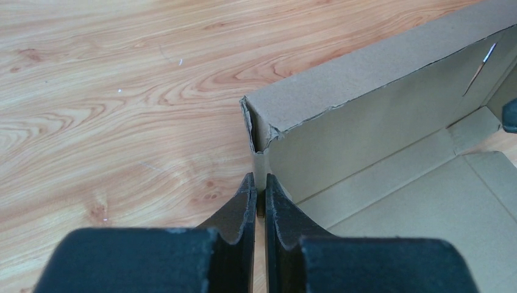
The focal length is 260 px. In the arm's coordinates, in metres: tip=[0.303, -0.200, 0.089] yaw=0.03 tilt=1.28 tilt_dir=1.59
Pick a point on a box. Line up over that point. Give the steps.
Box: pixel (339, 161)
Going straight down, the gripper lands at: (260, 179)
Offset right in the image: about 0.062 m
Offset up in the image: about 0.027 m
Image right, in the arm's axes = (cos(yaw), sin(yaw)) = (cos(0.03), sin(0.03)) = (1.000, 0.030)
Image up, in the arm's axes = (-sin(yaw), cos(yaw)) = (-0.030, 1.000)
Move = offset right * image right + offset up * image up = 0.062 * (1.000, 0.030) + 0.027 * (-0.030, 1.000) = (0.061, 0.029) m
New position = tip + move = (0.303, -0.200) + (0.061, 0.029) = (0.364, -0.171) m
Distance to move = sqrt(0.061^2 + 0.029^2) = 0.068 m
Lined up to begin with (within 0.02 m)? 0.068 >= 0.02, so no
